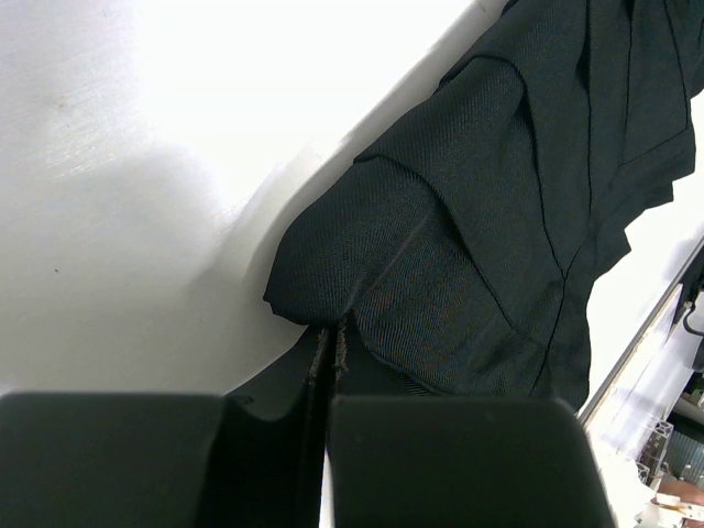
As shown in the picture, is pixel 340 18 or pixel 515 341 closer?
pixel 340 18

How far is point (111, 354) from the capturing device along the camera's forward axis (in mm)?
104

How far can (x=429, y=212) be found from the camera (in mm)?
146

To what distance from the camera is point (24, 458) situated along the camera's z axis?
31 millimetres

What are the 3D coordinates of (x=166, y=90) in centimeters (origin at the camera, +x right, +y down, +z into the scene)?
(-4.0, -3.9, 9.3)

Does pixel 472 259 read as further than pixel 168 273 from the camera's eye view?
Yes

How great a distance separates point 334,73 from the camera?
0.120 metres

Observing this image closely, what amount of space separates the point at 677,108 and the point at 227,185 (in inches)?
12.37

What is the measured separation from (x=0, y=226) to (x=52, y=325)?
0.077ft

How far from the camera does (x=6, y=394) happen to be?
0.092 m

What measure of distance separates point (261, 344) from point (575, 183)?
191 mm

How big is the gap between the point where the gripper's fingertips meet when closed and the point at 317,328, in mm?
27

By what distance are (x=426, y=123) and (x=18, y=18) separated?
10.4cm

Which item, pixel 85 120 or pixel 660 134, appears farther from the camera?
pixel 660 134

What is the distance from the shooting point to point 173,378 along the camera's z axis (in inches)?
4.60

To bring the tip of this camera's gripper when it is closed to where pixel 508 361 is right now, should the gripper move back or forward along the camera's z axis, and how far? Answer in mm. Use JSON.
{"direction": "forward", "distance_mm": 83}

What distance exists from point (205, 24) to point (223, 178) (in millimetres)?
34

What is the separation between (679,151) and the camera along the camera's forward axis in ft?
1.017

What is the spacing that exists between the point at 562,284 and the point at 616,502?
0.551 m

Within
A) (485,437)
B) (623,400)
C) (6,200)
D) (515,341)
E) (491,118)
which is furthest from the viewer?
(623,400)

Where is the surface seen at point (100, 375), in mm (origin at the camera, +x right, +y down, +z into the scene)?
(-61, 26, 104)

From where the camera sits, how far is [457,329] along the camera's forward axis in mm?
178

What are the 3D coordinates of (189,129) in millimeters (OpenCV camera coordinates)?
(-37, -32, 99)

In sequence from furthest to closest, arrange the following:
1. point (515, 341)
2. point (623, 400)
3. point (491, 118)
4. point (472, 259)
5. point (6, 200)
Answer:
point (623, 400)
point (515, 341)
point (472, 259)
point (491, 118)
point (6, 200)

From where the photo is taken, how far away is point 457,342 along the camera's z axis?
0.181 m

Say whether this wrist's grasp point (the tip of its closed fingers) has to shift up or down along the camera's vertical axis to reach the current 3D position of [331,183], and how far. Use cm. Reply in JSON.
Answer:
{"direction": "up", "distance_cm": 4.2}

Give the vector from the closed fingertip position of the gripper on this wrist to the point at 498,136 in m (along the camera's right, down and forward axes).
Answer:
(0.061, -0.066, 0.013)
